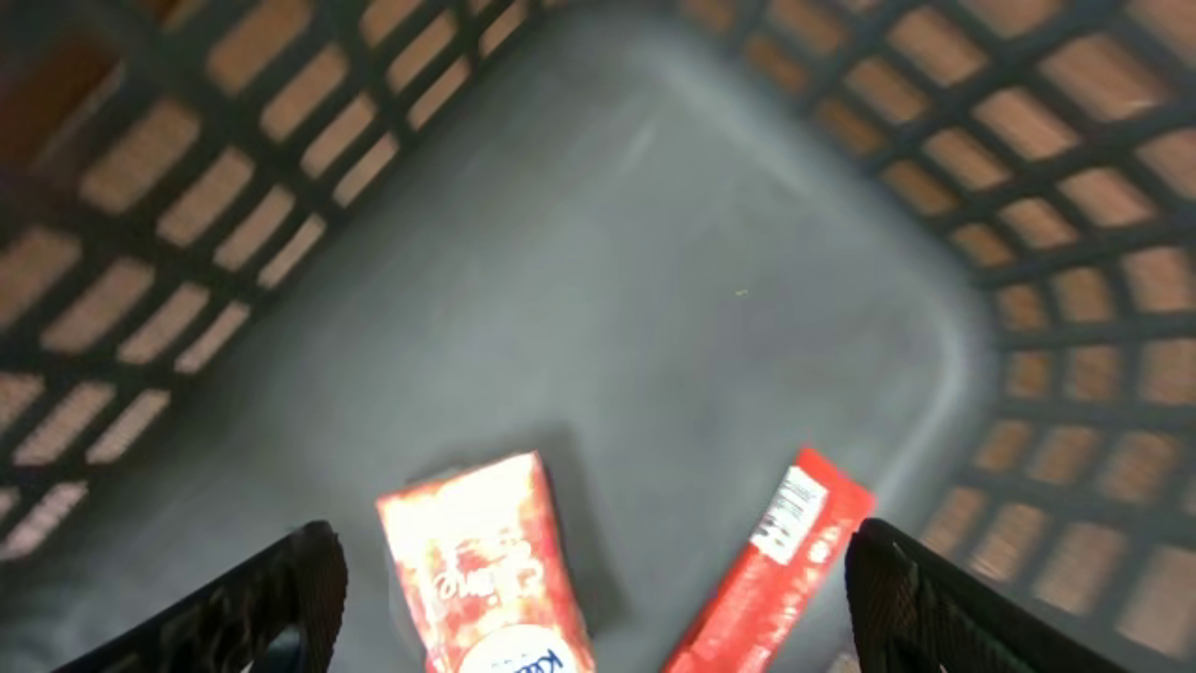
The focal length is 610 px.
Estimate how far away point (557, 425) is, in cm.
22.4
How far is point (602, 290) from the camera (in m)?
0.231
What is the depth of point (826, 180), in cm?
24.3
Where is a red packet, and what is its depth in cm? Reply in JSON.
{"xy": [819, 507], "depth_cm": 22.7}
